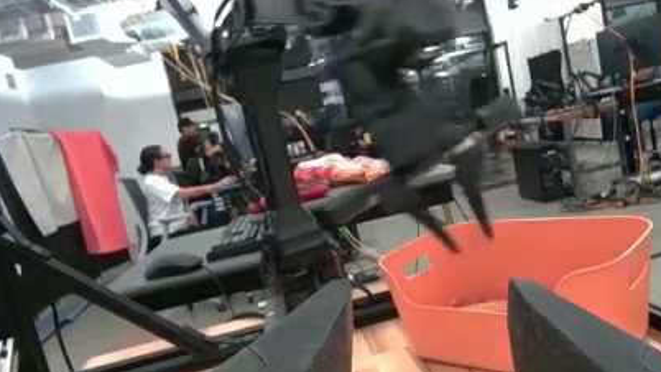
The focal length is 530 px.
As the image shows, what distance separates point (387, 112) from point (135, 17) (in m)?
4.982

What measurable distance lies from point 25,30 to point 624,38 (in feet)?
15.918

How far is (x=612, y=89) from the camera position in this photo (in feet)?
13.644

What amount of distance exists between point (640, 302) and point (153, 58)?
16.871 ft

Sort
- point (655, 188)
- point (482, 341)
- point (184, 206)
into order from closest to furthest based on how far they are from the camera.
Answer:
1. point (482, 341)
2. point (184, 206)
3. point (655, 188)

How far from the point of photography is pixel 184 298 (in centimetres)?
99.1

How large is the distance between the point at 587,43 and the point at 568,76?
0.394m

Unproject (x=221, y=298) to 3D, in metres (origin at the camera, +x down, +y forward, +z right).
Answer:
(0.210, 1.008, -0.199)

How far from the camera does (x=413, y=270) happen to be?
0.661 m

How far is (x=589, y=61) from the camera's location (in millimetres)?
4833

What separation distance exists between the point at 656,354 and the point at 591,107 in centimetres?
475.9

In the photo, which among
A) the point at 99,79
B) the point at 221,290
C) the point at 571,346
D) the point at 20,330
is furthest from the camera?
the point at 99,79

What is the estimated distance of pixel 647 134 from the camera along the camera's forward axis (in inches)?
171.05

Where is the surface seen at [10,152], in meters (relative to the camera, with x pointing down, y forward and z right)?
(-0.238, 4.115, -2.299)

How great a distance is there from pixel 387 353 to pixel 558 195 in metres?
4.306

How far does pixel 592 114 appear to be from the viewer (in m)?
4.246

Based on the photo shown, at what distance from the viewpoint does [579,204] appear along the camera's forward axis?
13.657 ft

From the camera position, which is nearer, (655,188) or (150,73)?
(655,188)

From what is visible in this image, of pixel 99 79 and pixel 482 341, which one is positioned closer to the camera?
pixel 482 341

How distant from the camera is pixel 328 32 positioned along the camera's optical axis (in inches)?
19.13

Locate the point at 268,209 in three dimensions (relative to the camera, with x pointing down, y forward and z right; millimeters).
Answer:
(33, 731, -80)

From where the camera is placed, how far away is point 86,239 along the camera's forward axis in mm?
4389
